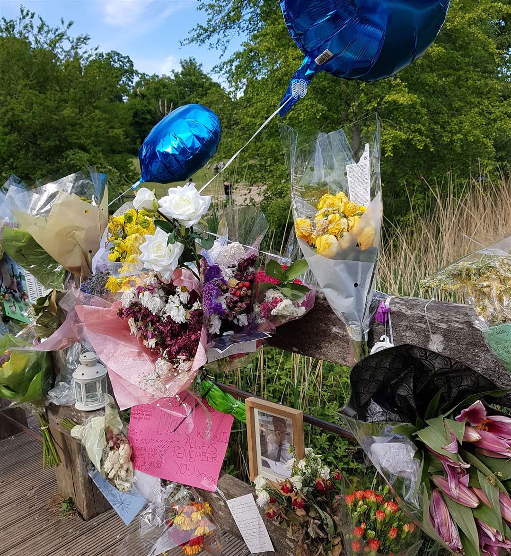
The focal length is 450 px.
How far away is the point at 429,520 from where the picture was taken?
2.77 feet

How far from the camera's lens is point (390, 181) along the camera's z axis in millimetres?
6574

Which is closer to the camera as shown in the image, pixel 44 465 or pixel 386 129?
pixel 44 465

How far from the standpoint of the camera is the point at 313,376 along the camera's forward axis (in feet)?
8.61

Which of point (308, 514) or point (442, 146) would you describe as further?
point (442, 146)

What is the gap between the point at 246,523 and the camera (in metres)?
1.40

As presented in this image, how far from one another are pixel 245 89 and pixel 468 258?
6.43 m

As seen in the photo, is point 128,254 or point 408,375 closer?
point 408,375

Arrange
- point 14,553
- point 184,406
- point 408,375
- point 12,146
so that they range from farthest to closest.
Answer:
point 12,146 > point 14,553 > point 184,406 > point 408,375

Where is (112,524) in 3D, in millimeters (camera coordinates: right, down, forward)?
(-669, 1154, 2088)

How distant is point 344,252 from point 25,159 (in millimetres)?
8899

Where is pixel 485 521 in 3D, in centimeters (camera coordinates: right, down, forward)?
(42, 44, 81)

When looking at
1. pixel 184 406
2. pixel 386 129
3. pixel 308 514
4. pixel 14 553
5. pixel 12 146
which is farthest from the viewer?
pixel 12 146

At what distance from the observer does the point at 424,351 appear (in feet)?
3.02

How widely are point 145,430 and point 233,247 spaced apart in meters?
0.84

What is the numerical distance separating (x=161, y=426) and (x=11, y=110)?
8298 mm

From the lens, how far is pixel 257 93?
246 inches

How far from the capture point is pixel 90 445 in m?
1.75

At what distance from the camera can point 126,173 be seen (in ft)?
31.0

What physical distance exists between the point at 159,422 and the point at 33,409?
0.83 m

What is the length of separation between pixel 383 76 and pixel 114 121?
358 inches

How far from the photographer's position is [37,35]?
8773 millimetres

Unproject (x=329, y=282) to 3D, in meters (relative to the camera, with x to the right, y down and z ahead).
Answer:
(0.17, 0.01, 1.00)
